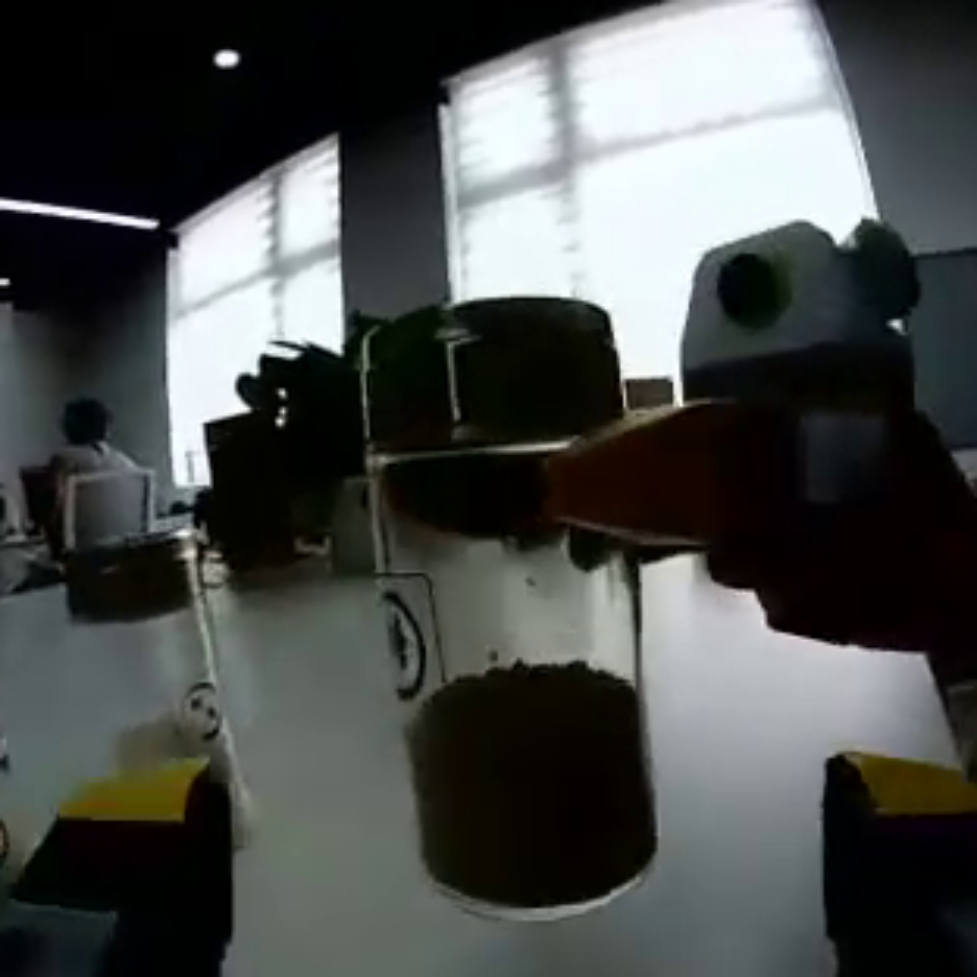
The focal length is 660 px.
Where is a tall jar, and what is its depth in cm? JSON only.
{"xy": [515, 615], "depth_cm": 11.2}
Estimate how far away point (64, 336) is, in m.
4.177
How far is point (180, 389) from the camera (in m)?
3.745
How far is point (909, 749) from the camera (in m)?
0.223
